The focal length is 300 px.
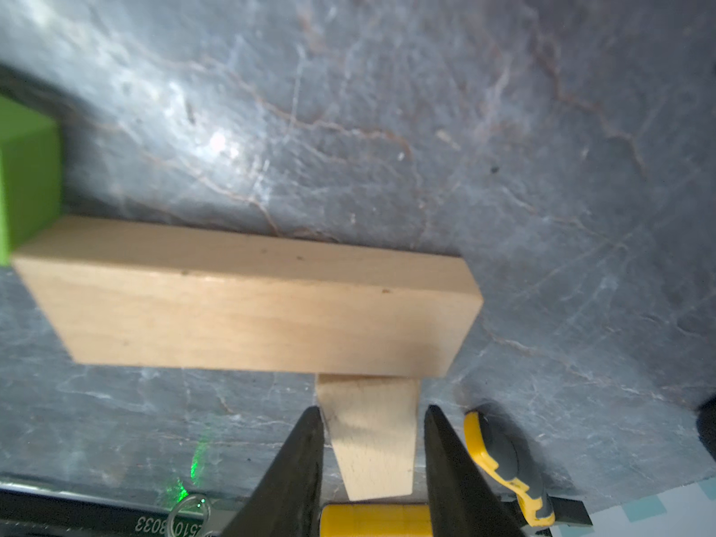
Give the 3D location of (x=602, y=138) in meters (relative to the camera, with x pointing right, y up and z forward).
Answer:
(0.052, 0.026, 0.060)

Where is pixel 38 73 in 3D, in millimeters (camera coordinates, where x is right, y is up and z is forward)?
(-53, 30, 52)

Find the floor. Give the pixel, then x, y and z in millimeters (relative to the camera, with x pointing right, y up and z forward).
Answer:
[557, 186], at (46, 18, 66)

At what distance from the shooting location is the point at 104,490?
15.7cm

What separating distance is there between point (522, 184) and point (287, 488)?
0.08 metres

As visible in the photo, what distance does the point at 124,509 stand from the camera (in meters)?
0.16

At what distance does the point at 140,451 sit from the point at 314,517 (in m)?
0.09

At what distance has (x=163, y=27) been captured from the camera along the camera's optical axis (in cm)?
4.8

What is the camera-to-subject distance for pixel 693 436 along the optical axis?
0.15 m

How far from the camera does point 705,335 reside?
0.337ft

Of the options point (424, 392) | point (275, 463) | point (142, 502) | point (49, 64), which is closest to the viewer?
point (49, 64)

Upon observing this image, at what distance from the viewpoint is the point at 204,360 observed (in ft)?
0.25

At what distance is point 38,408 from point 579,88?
181 mm

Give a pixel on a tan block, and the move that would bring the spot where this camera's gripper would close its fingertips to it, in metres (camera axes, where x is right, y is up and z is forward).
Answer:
(249, 306), offset (-0.029, 0.041, -0.032)

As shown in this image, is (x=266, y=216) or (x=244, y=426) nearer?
(x=266, y=216)

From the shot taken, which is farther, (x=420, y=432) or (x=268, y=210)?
(x=420, y=432)

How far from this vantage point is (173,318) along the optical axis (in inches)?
2.60

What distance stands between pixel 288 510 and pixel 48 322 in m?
0.08

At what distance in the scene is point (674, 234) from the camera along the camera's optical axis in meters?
0.07
